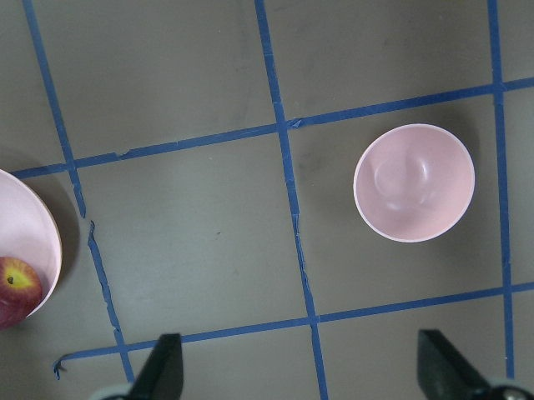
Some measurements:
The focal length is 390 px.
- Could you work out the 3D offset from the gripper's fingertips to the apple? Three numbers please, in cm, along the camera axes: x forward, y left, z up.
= (26.4, 28.4, -3.9)
